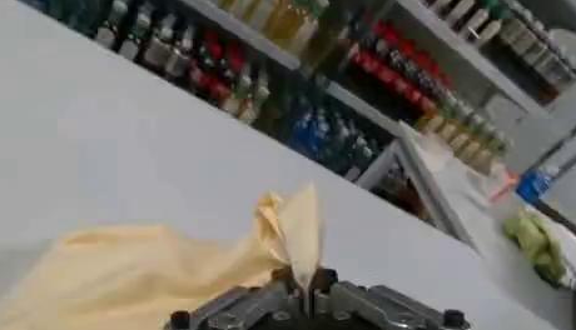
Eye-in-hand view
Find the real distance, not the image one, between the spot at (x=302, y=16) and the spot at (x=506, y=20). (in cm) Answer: That's roughly 71.4 cm.
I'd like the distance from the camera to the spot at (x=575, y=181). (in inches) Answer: I'd estimate 113.6 in.
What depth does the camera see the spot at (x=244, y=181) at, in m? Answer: That's 0.495 m.
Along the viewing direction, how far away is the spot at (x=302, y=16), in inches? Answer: About 50.6 in.
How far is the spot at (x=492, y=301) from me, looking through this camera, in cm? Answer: About 71.1 cm from the camera.
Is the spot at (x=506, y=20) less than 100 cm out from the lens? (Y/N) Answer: N
